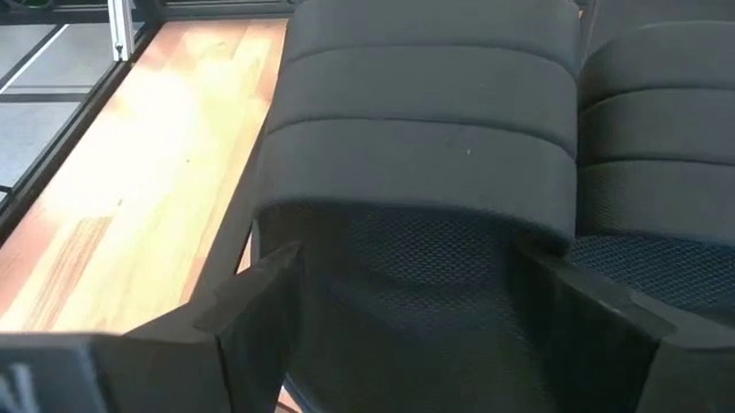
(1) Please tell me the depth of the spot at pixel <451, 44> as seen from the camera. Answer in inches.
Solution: Around 4.4 in
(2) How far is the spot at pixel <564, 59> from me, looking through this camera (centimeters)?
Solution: Around 11.4 cm
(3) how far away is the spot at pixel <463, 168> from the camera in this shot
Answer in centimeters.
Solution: Around 10.0 cm
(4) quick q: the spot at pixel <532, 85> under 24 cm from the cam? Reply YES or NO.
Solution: YES
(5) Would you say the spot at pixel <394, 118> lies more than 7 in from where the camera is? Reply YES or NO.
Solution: NO
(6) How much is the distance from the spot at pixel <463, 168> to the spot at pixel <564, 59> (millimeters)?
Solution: Around 51 mm
